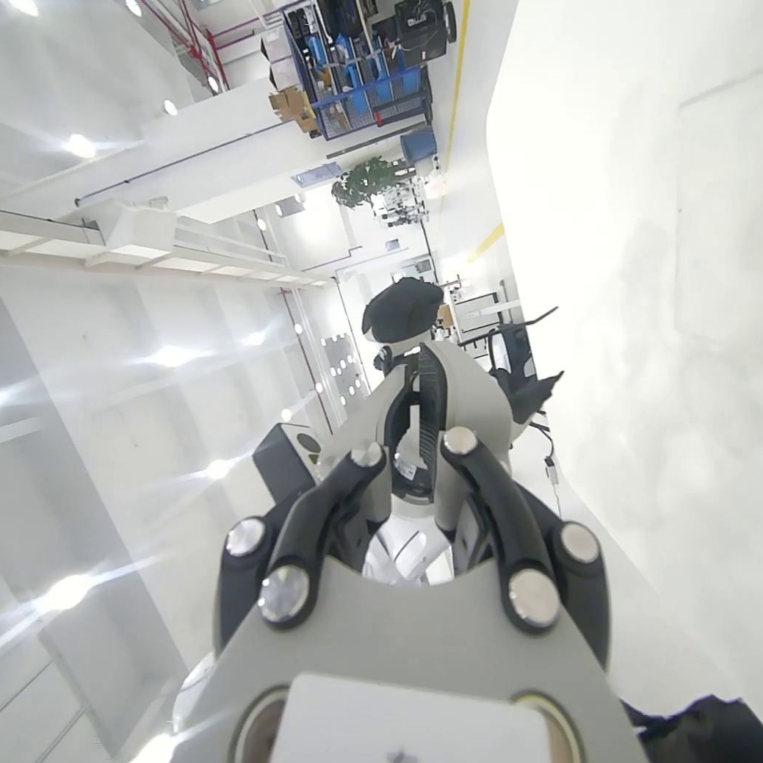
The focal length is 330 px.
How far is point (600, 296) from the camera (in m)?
0.29
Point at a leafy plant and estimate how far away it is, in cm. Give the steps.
Pixel: (372, 176)
Opposite edges: (337, 201), (391, 165)
Size in the image = √((391 - 337)² + (201 - 165)²) = 65 px
Actual size ≈ 108.5 cm
Distance = focal length × actual size / size in the image = 330 × 108.5 / 65 = 550.8 cm
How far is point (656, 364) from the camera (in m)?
0.24
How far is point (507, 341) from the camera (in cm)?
285.8
